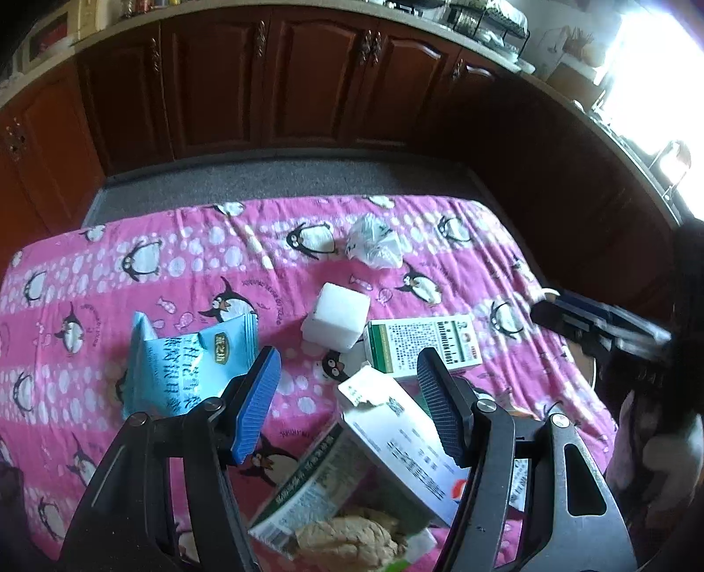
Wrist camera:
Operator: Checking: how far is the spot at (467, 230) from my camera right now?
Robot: ~34.8 cm.
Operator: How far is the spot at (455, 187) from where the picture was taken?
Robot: ~137.9 cm.
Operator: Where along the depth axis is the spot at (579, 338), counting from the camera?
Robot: ~11.1 cm.
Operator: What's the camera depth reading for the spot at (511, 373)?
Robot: ~25.2 cm.
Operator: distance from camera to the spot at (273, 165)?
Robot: ~114.4 cm.
